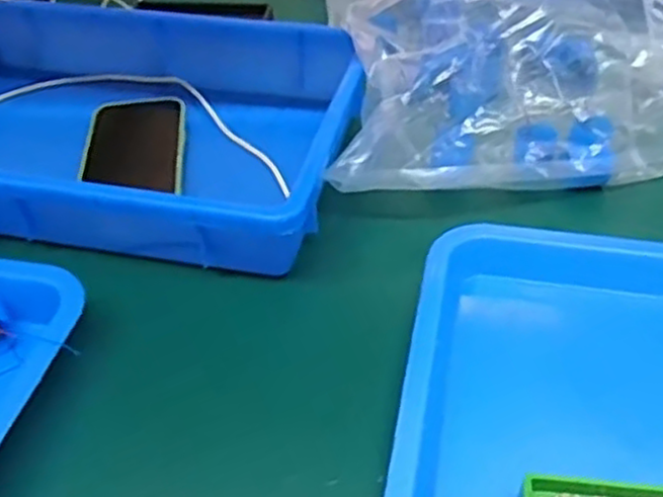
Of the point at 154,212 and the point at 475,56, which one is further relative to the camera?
the point at 475,56

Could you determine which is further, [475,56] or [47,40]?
[47,40]

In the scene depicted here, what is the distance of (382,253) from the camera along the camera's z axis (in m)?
0.51

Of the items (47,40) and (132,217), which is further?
(47,40)

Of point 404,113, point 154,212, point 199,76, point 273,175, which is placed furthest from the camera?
point 199,76

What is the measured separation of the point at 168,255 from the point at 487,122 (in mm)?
232

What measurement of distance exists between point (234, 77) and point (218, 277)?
25.8 centimetres

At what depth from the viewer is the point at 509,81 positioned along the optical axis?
51.9 cm

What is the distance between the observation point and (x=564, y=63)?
517mm

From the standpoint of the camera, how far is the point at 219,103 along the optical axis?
0.67 meters

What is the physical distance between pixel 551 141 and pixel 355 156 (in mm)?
144

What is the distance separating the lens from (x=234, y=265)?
0.48 m

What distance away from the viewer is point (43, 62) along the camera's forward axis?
70.3 centimetres

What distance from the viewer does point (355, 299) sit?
18.68 inches

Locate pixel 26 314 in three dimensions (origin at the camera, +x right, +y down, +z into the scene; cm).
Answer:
(-17.9, 3.9, 44.2)

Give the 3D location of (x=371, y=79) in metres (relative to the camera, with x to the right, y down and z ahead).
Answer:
(0.029, -0.120, 0.537)

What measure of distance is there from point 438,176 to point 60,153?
0.30 m

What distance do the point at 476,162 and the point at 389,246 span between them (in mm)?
82

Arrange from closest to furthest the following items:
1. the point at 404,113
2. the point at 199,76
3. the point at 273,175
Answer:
the point at 404,113, the point at 273,175, the point at 199,76

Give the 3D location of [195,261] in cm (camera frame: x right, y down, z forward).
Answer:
(-8.6, 0.8, 47.8)

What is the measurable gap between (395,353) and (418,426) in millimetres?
73

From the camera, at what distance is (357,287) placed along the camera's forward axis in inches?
19.02

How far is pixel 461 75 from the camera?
51.8cm
